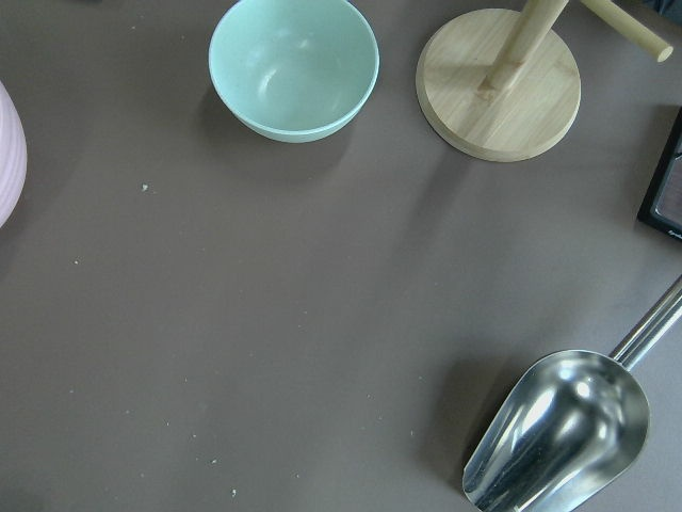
Prompt: 240 mm — is the spot at pixel x=311, y=265 closer than that to the camera? (yes/no)
Response: No.

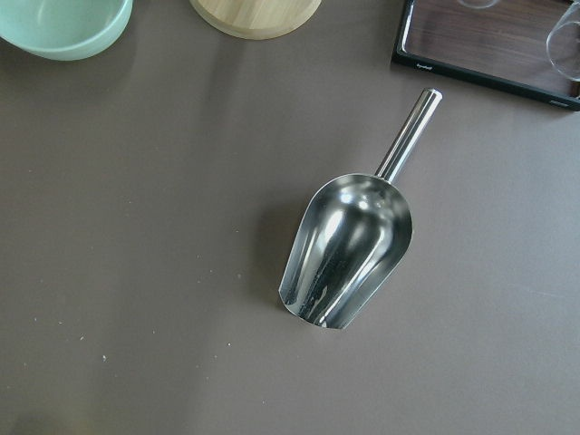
Prompt: 810 mm — is the spot at pixel x=184, y=225 closer than that to the camera? (yes/no)
Response: Yes.

